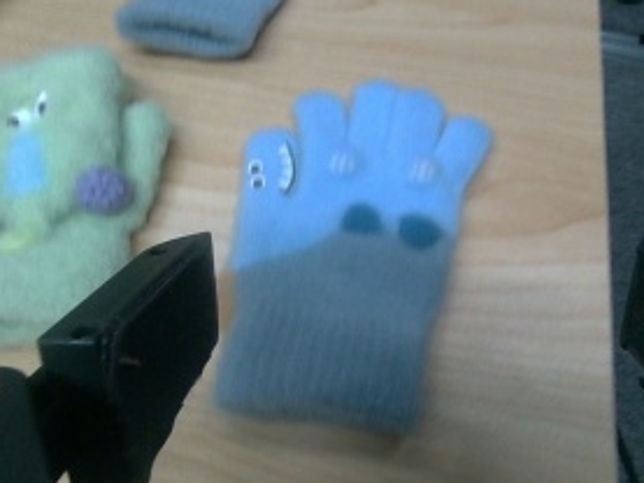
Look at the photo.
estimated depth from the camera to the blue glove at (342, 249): 158 millimeters.
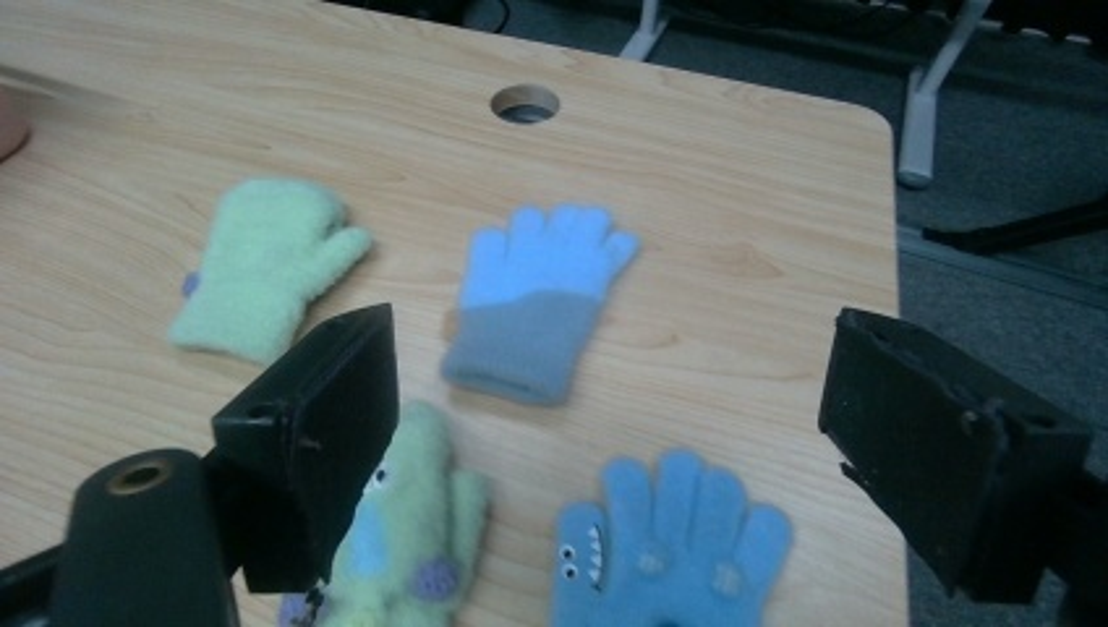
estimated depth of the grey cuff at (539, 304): 280 millimeters.
